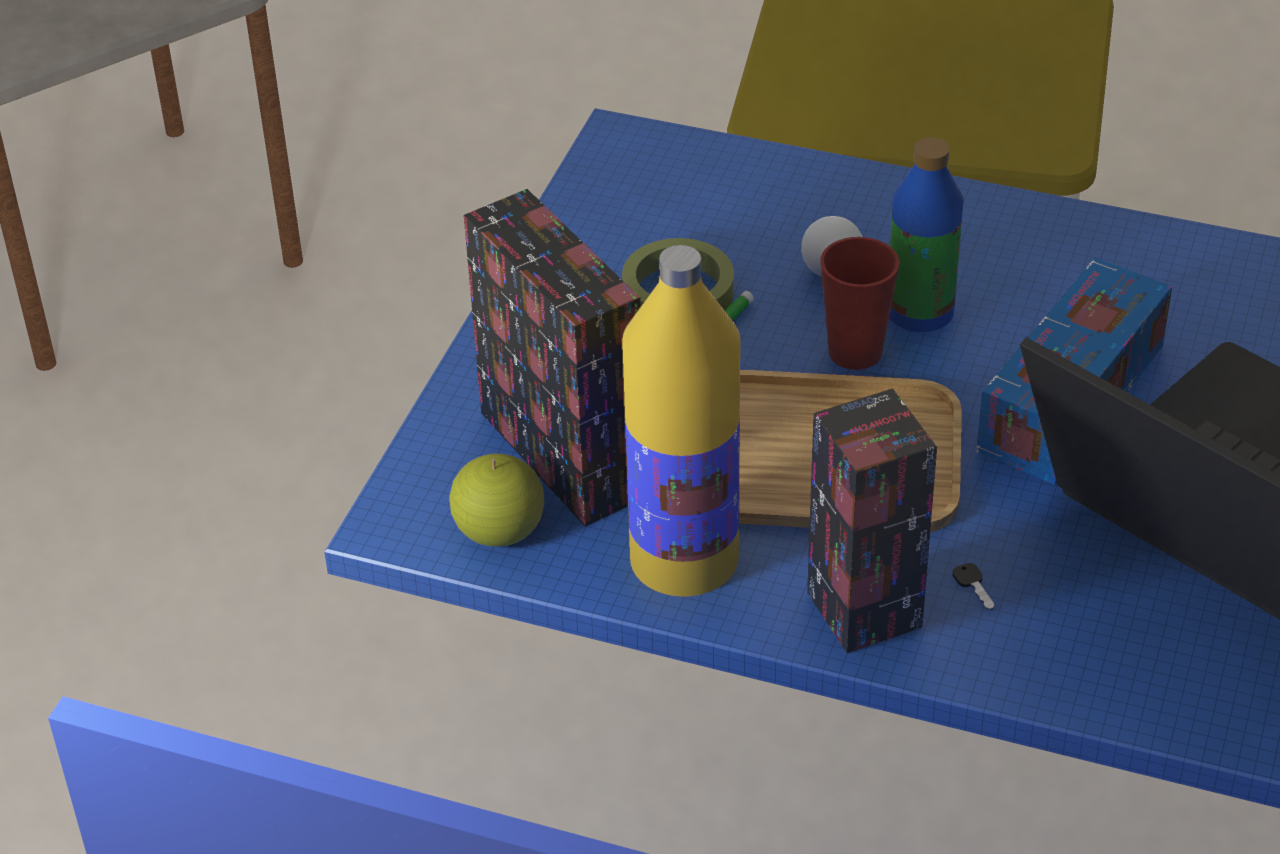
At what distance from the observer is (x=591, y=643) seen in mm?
2999

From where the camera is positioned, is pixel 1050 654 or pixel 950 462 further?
pixel 950 462

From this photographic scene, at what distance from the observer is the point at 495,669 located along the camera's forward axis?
9.750 ft

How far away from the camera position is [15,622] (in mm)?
3045

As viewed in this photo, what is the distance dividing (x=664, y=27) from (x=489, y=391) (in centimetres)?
194.8

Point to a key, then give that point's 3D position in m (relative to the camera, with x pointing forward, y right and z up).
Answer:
(973, 580), at (1.987, 0.266, -0.122)

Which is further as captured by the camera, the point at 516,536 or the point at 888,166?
the point at 888,166

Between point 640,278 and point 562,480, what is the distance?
0.293 m

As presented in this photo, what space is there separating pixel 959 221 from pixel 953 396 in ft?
0.498

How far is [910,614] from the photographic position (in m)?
1.938

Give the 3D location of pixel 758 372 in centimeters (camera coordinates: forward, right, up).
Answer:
(216.1, 10.3, 4.7)

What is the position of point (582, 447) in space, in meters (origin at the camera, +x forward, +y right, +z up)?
(1.984, -0.046, -0.016)

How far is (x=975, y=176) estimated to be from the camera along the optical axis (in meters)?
2.916

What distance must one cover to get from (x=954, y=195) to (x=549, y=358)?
0.406 meters

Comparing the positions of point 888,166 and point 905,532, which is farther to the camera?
point 888,166

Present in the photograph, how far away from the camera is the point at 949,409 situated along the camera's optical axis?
2.134 m

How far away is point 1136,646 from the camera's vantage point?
1936 mm

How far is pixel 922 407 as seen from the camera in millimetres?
2137
